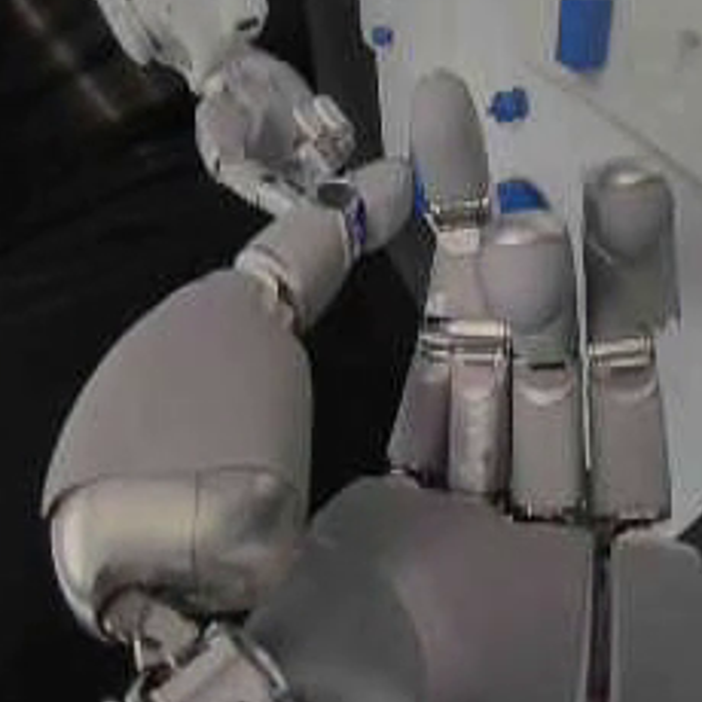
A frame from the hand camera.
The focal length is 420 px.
closer to camera: point (624, 141) or point (508, 114)? point (624, 141)
In three-dimensional space, how far apart are point (508, 114) and point (489, 56)? 38mm
Is the camera more than 80mm away from point (550, 22)? (yes/no) yes
Is point (489, 56) more remote from the camera than point (627, 68)? (yes/no) yes
